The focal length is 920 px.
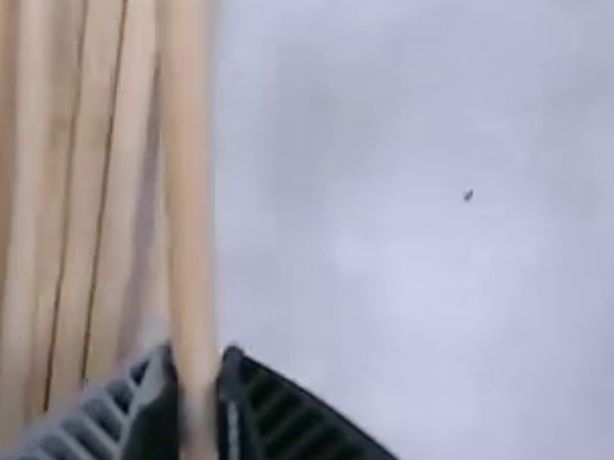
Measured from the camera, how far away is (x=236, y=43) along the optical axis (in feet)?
0.474

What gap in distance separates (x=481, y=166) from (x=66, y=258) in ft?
0.237

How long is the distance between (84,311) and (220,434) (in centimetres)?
4.9

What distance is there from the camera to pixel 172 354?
0.130 meters

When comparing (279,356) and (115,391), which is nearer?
(115,391)

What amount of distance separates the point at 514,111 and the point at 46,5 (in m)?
0.075

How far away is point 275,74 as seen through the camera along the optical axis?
146 mm

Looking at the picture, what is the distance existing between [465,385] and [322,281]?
0.032 m

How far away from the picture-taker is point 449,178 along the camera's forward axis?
0.498 ft

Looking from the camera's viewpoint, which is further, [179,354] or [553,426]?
[553,426]

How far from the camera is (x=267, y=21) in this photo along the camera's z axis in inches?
5.64

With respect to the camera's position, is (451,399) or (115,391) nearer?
(115,391)

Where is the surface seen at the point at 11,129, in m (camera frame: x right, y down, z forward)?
(-0.049, -0.016, 0.149)

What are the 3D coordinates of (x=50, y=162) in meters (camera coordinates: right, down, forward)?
(-0.043, -0.011, 0.152)

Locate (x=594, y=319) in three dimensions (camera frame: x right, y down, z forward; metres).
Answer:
(0.048, 0.015, 0.160)

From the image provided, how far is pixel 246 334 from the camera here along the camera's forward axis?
6.40 inches

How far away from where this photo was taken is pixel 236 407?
4.73 inches

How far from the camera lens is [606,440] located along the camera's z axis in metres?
0.168

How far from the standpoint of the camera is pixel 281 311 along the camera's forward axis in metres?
0.161

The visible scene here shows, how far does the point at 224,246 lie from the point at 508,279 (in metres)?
0.048
